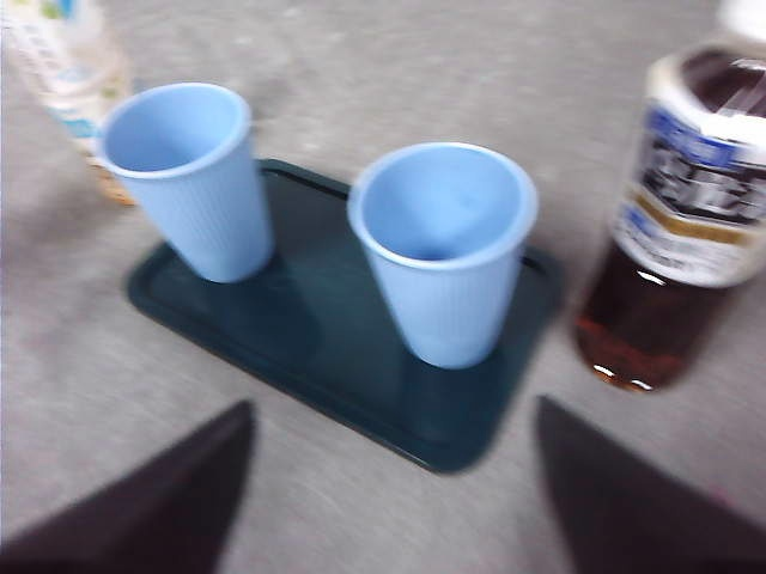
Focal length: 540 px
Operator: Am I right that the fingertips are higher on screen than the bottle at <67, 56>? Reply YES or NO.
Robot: NO
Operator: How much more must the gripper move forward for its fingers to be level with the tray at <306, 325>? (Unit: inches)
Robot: 7.9 in
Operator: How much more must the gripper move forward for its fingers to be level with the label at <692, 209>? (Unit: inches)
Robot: 3.5 in
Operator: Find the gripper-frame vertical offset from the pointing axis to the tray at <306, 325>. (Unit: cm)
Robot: 7.3 cm down
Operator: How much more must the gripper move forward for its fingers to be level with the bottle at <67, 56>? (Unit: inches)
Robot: 9.5 in
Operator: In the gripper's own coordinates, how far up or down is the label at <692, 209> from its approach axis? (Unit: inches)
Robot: 1.0 in up
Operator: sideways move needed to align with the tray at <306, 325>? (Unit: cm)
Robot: 5.4 cm to the left
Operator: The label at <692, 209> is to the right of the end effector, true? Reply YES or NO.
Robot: YES
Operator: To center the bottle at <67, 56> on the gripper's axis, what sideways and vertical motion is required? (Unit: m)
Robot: 0.191 m to the left and 0.082 m up
